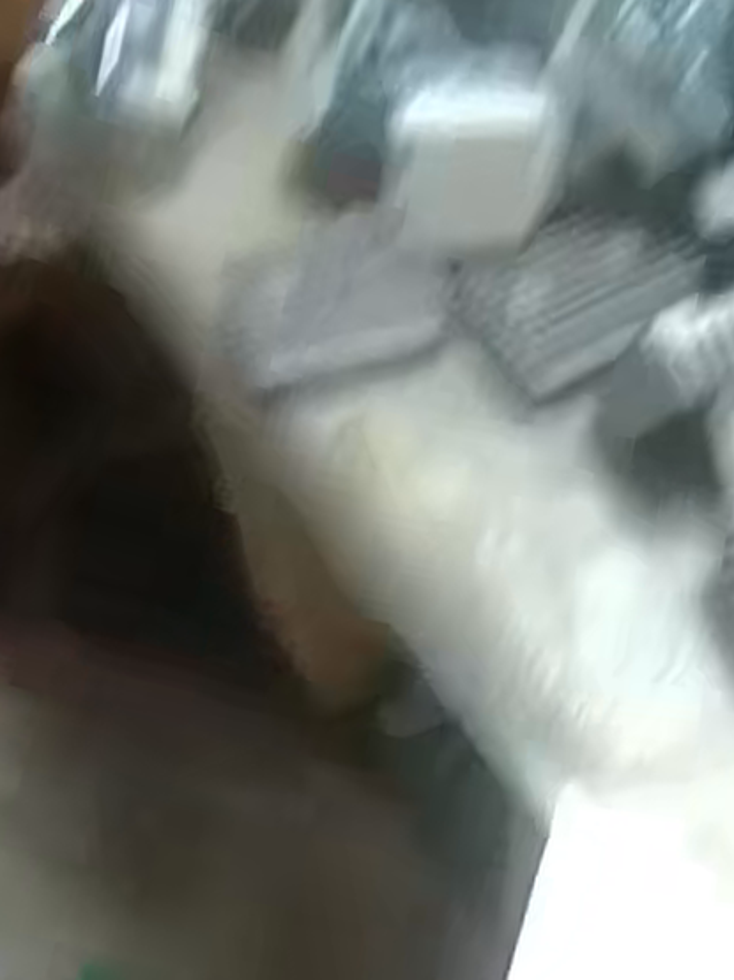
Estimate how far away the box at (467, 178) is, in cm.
28.3
